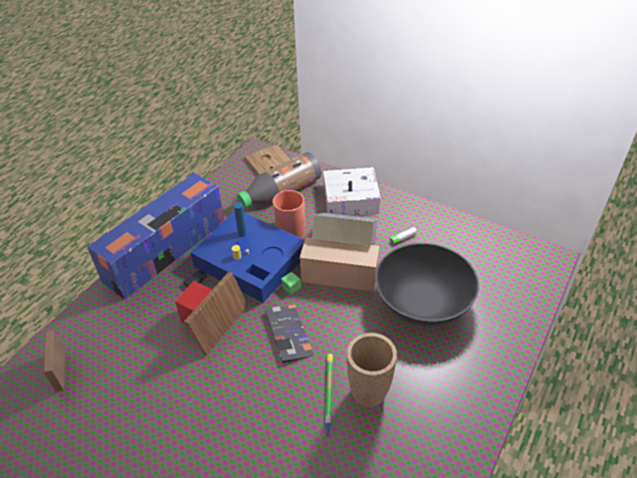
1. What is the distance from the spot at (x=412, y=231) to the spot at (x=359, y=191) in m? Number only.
0.125
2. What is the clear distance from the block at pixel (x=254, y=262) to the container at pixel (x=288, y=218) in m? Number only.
0.009
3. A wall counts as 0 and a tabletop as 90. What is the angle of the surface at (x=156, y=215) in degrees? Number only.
90
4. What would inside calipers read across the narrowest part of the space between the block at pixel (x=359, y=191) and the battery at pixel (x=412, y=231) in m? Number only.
0.070
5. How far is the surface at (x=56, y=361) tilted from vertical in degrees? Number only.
2
